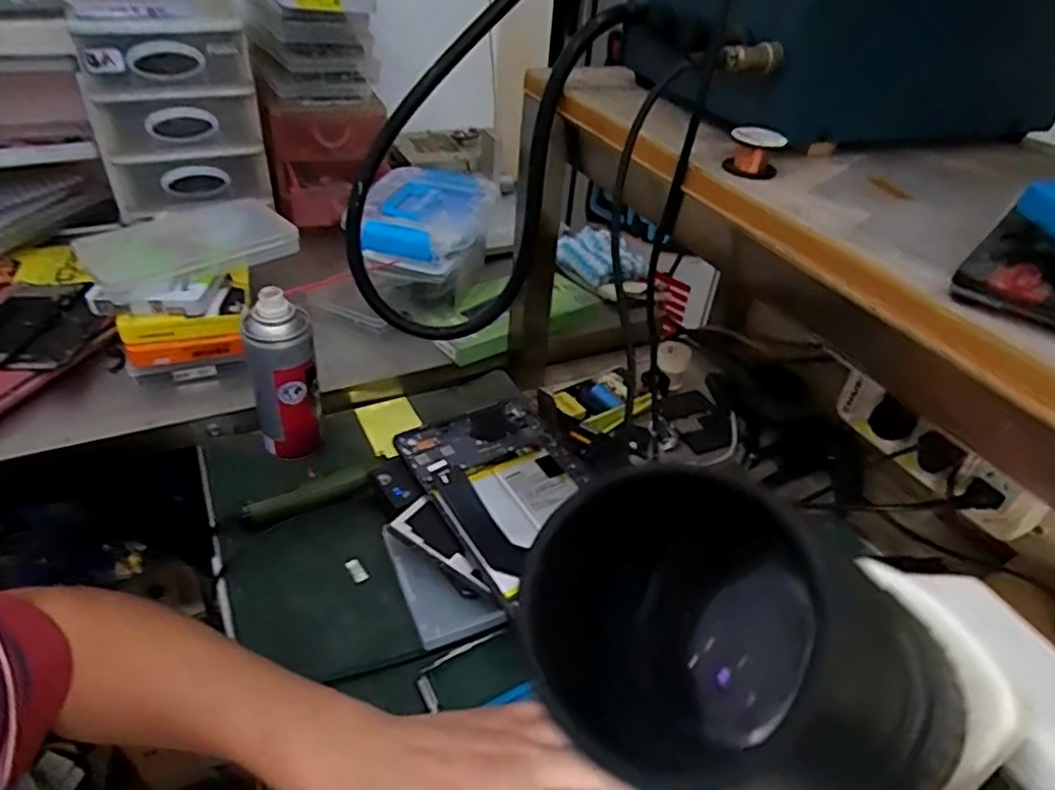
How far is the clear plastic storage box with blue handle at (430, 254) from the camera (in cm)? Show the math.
Endpoints: (433, 167), (433, 324)
Real size: about 17.0 cm
Apparent size = 324 - 167 = 157 px
Focal length: about 660 px
Distance from the camera = focal length * real size / apparent size = 660 * 17.0 / 157 = 71.5 cm
